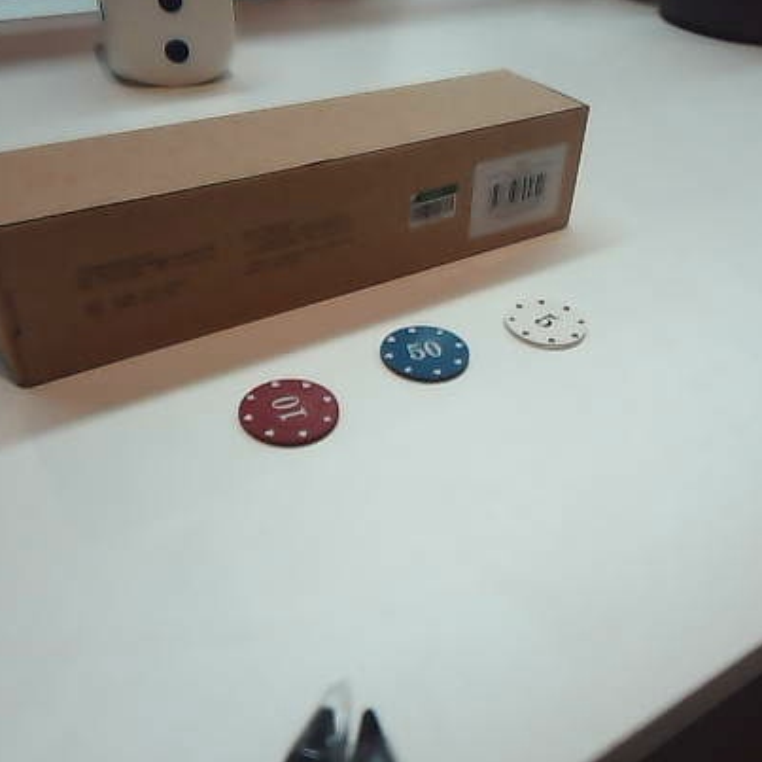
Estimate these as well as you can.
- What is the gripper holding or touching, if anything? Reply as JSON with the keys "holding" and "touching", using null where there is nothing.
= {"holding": null, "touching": null}
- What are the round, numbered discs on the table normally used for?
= They are normally used as betting tokens in games such as poker.
- Work out how far the box located at (269, 208) is from the camera's viewpoint. Use centimetres. Digits only.
= 36
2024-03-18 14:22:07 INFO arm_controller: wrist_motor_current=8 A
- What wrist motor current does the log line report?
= The log line reports a wrist motor current of 8 A.
- Robot, how far forward along the approach axis is the red chip located at (290, 413) from your fingertips? Use centimetres. Digits only.
= 22
- Under 48 cm from my fingertips to the blue chip located at (426, 352)?
= yes
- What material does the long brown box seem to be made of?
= Brown cardboard
